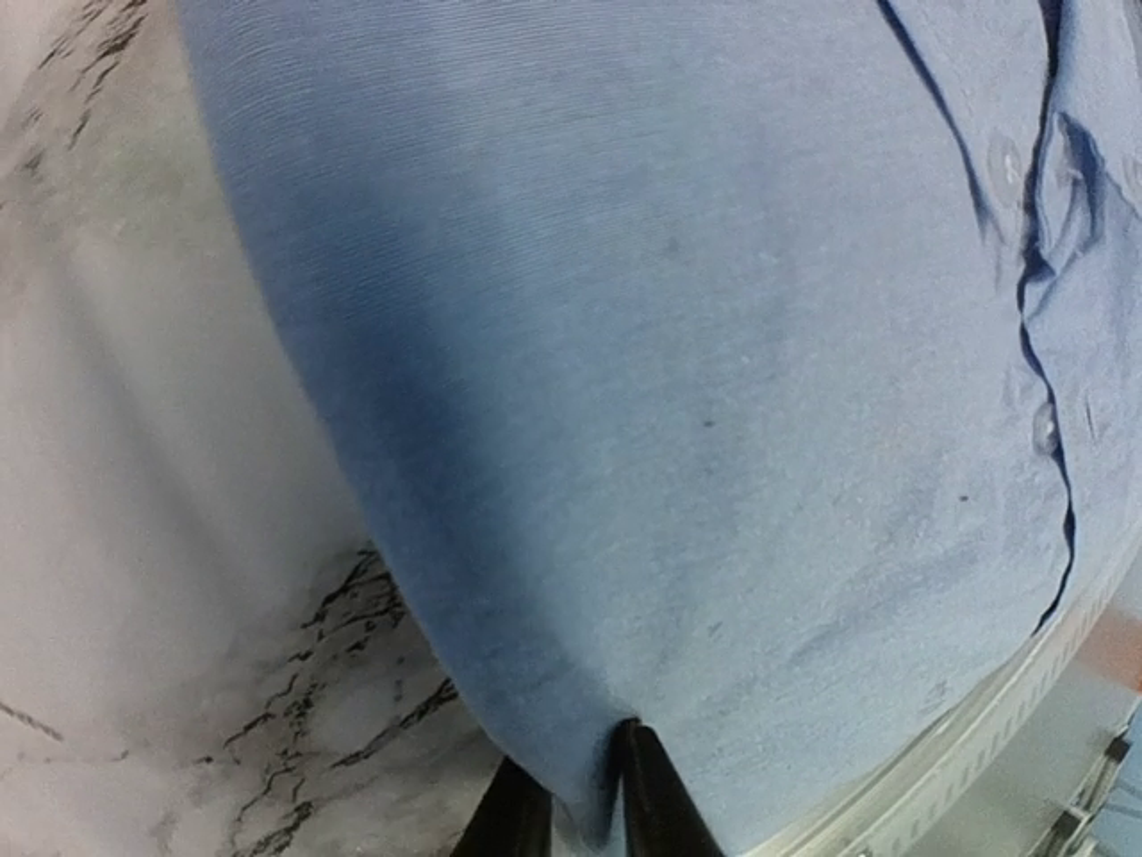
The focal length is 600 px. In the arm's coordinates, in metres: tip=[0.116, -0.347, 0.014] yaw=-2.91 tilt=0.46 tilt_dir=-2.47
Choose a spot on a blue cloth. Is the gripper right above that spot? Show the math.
Blue cloth: at (727, 402)
Going straight down, the gripper lands at: (588, 753)
Error right in the image ≈ 0.028 m
Error up in the image ≈ 0.056 m
Image right, in the arm's axes = (cos(yaw), sin(yaw)) = (cos(-2.91), sin(-2.91)) = (-0.973, -0.230)
Image up, in the arm's axes = (-sin(yaw), cos(yaw)) = (0.230, -0.973)
Move = error right × image right + error up × image up = 0.028 × (-0.973, -0.230) + 0.056 × (0.230, -0.973) = (-0.014, -0.061) m
New position = tip + move = (0.116, -0.347) + (-0.014, -0.061) = (0.102, -0.408) m
Distance to move = √((-0.014)² + (-0.061)²) = 0.063 m
Lined up (within 0.02 m)? 0.063 ≥ 0.02, so no
